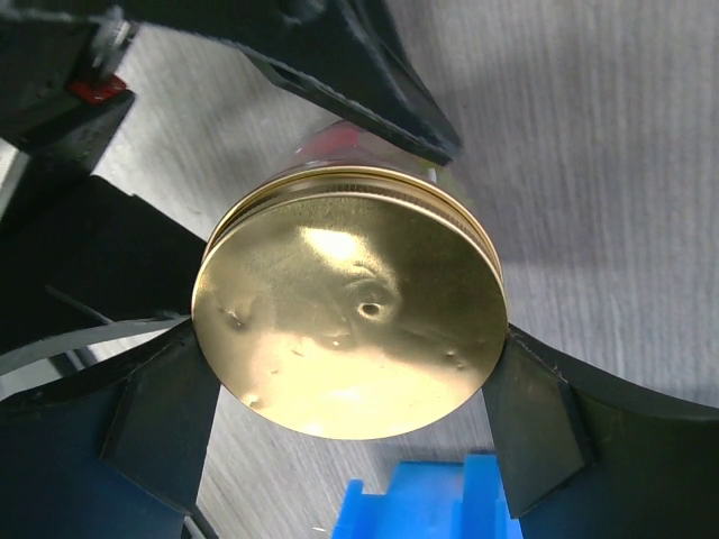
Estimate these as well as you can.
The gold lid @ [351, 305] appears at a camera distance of 10.9 cm.
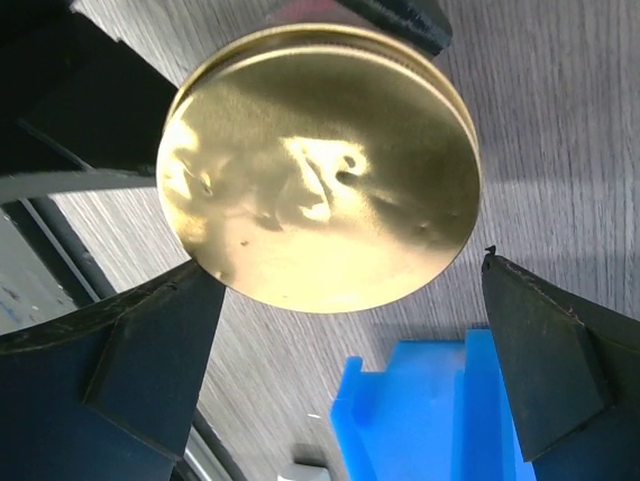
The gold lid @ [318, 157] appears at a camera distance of 10.4 cm.
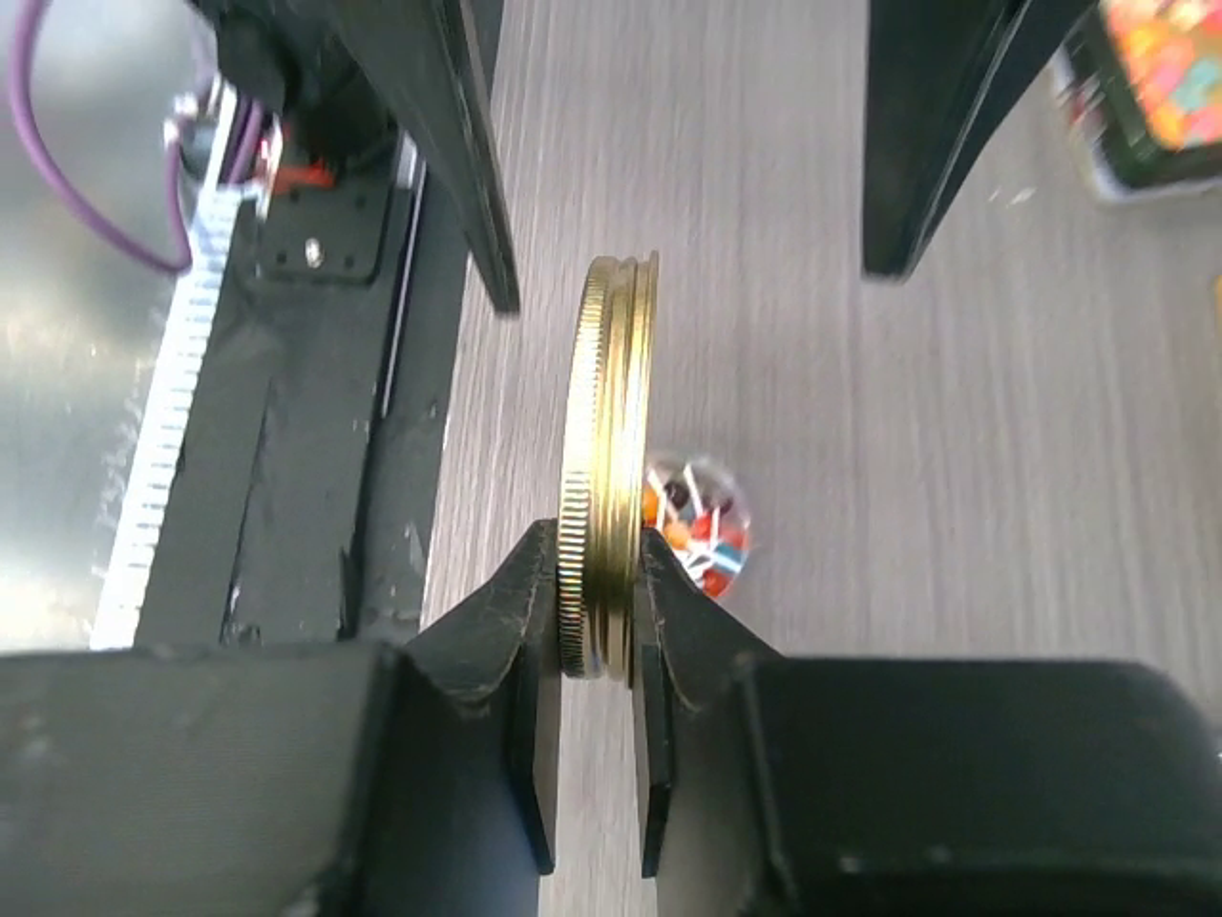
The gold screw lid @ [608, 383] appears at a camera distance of 11.8 cm.
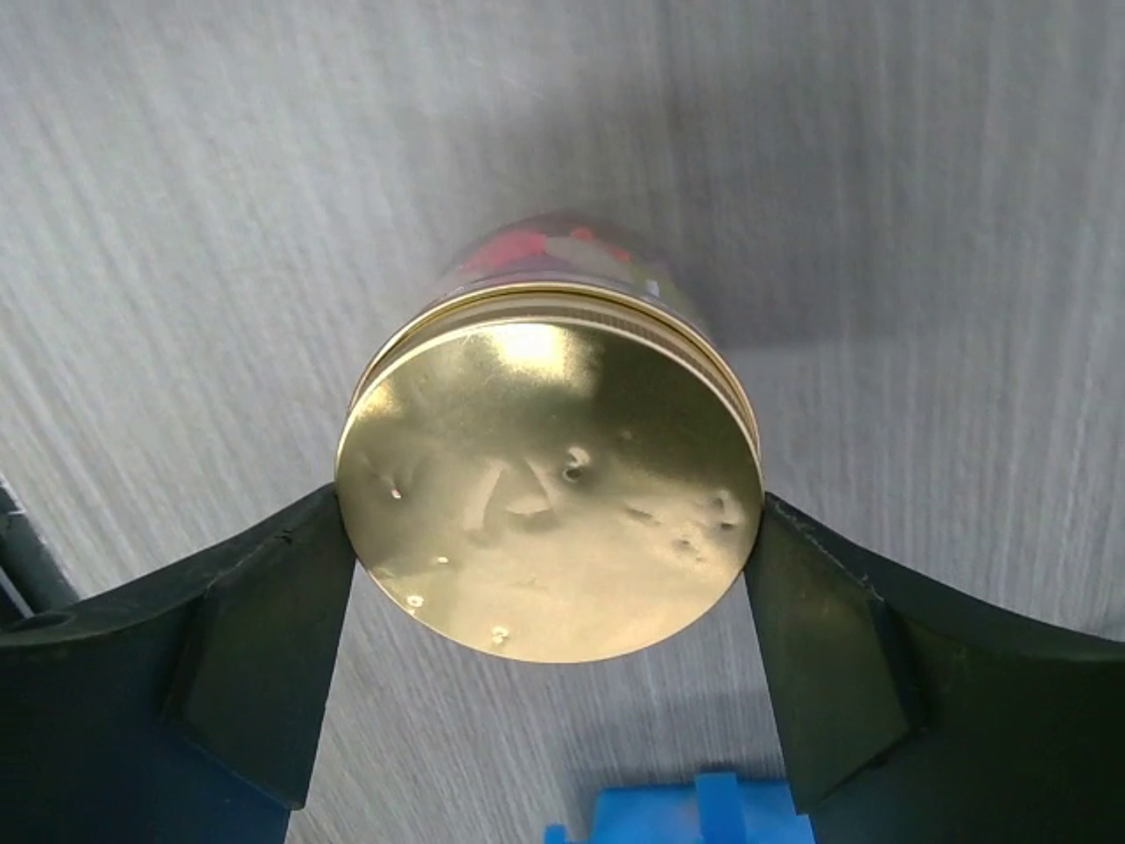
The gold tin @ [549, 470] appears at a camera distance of 12.3 cm.
